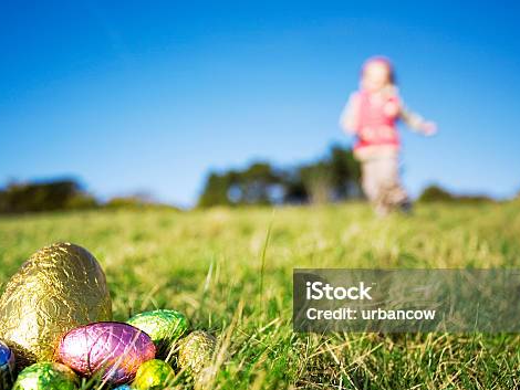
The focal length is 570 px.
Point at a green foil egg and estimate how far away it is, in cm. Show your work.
Location: (47, 381)
Opposite edges: (14, 382), (76, 381)
Size in the image = √((76 - 14)² + (382 - 381)²) = 62 px
True size ≈ 4.2 cm
Depth = focal length · true size / size in the image = 570 · 4.2 / 62 = 38.6 cm
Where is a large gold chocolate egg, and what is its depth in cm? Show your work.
Location: (50, 301)
Opposite edges: (7, 343), (95, 259)
Size in the image = √((95 - 7)² + (343 - 259)²) = 122 px
True size ≈ 10.1 cm
Depth = focal length · true size / size in the image = 570 · 10.1 / 122 = 47.2 cm
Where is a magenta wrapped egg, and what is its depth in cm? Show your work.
Location: (106, 350)
Opposite edges: (56, 349), (155, 351)
Size in the image = √((155 - 56)² + (351 - 349)²) = 99 px
True size ≈ 7.4 cm
Depth = focal length · true size / size in the image = 570 · 7.4 / 99 = 42.6 cm
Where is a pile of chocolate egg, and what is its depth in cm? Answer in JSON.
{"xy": [73, 334], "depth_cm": 44.0}
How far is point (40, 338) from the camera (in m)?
0.454
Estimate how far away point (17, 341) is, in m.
0.453
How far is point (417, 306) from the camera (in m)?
0.596
